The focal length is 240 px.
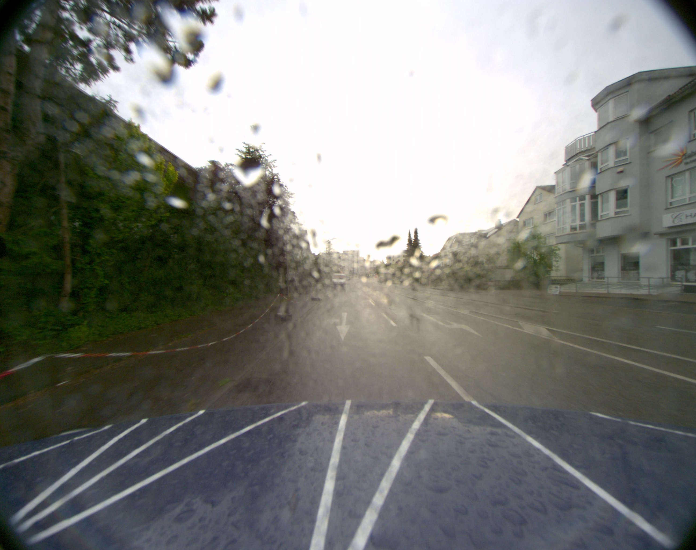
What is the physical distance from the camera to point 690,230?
38.3ft

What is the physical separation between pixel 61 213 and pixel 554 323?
14.1 m

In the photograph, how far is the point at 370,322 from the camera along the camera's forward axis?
9.04 m

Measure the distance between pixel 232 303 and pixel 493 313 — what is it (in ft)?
42.9

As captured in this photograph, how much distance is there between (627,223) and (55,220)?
25.0 metres

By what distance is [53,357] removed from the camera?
4742mm

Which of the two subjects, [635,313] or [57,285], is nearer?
[57,285]

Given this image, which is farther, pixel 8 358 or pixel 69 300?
pixel 69 300

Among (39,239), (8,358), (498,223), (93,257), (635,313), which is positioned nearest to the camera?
(8,358)

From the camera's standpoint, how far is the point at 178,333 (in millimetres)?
7128

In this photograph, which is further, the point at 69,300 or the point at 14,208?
the point at 69,300

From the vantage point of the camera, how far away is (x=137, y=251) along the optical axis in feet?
24.3

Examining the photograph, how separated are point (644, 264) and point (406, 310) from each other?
575 inches

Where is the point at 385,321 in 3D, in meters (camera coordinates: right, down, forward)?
(1.33, 1.64, 9.11)

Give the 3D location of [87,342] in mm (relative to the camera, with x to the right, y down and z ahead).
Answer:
(-6005, 1484, 5608)

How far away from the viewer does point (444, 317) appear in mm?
9667

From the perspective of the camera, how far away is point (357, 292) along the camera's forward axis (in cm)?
2665

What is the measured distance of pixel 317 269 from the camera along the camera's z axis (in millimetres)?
30071

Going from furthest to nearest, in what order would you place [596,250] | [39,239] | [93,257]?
[596,250], [93,257], [39,239]

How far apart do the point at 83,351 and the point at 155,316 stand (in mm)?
2980

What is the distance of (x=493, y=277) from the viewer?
1202 inches

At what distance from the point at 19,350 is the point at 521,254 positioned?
104 ft

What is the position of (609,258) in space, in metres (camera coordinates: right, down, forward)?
(17.56, -1.30, 16.52)
